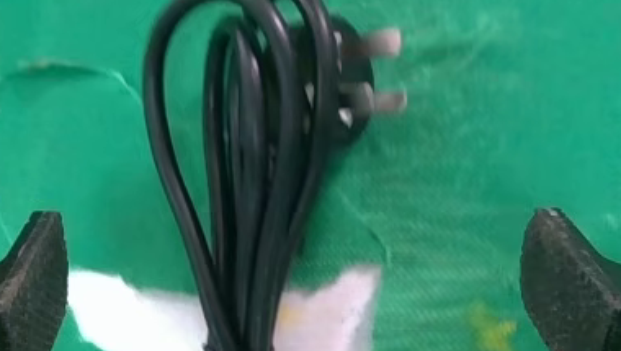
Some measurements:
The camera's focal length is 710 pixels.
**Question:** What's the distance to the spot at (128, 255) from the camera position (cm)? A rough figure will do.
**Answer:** 24

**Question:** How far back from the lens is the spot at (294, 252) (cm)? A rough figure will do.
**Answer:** 22

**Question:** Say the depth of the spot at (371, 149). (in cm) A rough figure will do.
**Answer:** 22

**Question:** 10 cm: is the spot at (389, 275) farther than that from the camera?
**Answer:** Yep.

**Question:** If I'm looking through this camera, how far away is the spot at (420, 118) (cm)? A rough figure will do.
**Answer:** 22

